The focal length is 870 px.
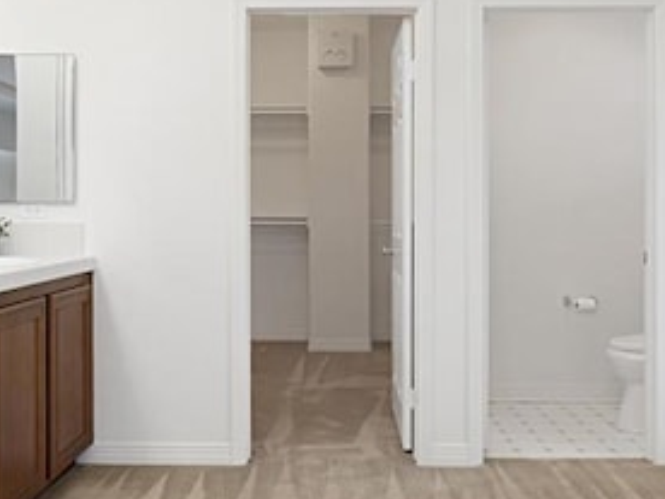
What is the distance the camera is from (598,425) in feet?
14.0

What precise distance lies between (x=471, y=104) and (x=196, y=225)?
4.09 feet

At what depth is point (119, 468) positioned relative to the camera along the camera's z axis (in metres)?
3.55

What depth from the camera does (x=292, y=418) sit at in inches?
172

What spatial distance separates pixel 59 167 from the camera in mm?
3587

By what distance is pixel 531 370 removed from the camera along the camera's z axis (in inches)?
191

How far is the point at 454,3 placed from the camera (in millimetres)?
3586

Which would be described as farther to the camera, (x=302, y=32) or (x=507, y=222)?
(x=302, y=32)

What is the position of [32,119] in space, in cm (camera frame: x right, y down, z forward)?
(-124, -54, 357)

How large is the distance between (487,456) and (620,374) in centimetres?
91

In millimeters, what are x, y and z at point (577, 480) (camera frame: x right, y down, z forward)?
(941, 890, 3375)

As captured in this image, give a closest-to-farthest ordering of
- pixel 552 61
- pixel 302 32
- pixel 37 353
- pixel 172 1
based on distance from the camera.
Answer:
pixel 37 353, pixel 172 1, pixel 552 61, pixel 302 32

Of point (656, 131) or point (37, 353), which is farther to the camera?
point (656, 131)

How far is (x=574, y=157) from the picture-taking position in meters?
4.83

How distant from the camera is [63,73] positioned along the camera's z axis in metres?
3.57

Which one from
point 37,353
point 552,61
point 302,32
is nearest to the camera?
point 37,353

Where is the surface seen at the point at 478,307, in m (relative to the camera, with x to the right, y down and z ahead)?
(0.61, 0.24, 3.62)

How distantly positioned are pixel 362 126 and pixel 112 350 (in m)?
3.32

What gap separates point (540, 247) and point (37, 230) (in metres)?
2.70

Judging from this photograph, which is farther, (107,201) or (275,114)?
(275,114)

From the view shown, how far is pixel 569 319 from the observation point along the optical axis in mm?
4849

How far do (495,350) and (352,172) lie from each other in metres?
2.13

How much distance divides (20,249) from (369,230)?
335cm
